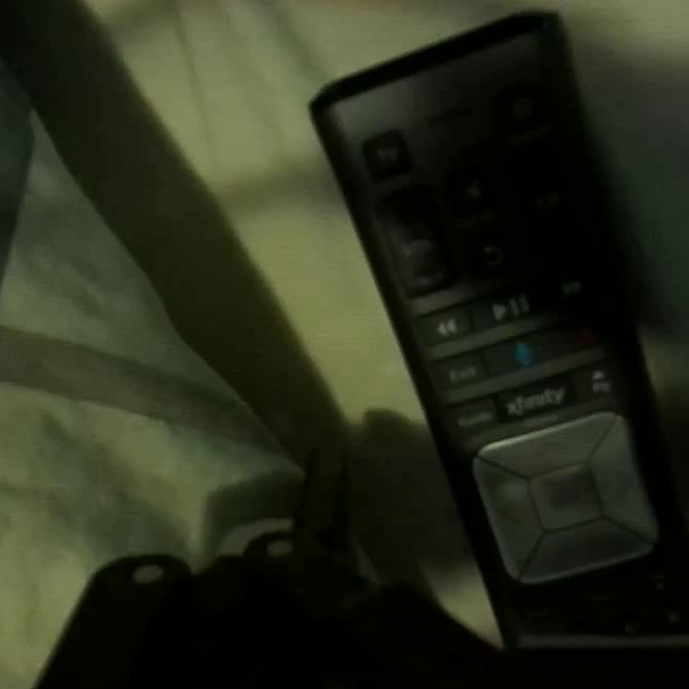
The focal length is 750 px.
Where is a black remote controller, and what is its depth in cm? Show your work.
Position in the image: (449, 129)
Edge pixels: (412, 377), (631, 319)
Apparent size = √((631 - 412)² + (377 - 319)²) = 227 px
Actual size ≈ 4.5 cm
Distance = focal length × actual size / apparent size = 750 × 4.5 / 227 = 14.9 cm
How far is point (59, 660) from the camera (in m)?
0.091
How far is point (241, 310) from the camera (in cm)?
18.0
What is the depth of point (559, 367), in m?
0.151
